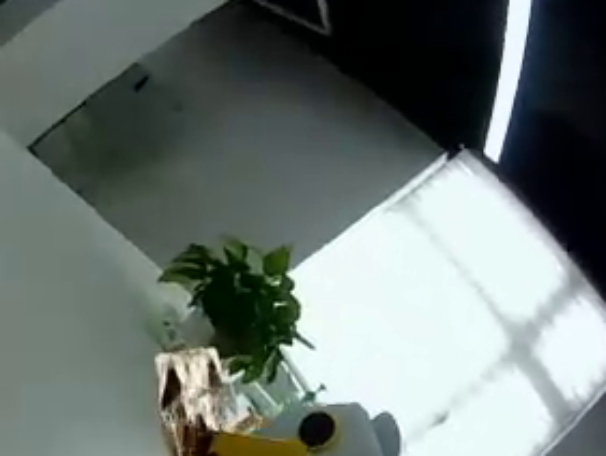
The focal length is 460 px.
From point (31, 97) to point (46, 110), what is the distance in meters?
0.15

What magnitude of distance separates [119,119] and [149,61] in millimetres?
644

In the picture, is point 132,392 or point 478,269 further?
point 478,269

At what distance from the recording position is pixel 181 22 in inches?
104.46

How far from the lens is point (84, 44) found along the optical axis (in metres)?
2.32

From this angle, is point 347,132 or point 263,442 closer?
point 263,442

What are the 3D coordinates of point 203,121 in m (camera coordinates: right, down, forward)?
(-0.685, -0.769, 3.145)

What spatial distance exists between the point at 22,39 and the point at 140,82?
1.38 m

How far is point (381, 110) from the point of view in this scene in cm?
302.5

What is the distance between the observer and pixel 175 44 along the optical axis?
3.57m

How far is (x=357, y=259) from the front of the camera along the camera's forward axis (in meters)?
2.60

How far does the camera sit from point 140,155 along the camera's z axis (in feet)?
10.08

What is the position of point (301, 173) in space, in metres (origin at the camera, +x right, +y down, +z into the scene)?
(0.001, -0.343, 2.866)

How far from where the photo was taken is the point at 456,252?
8.410ft

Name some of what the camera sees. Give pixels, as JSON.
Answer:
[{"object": "thin gold foil pouch", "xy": [192, 392]}]

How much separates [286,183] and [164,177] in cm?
84.0

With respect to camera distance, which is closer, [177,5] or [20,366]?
[20,366]

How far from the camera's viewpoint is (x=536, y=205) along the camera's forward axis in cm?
264.2
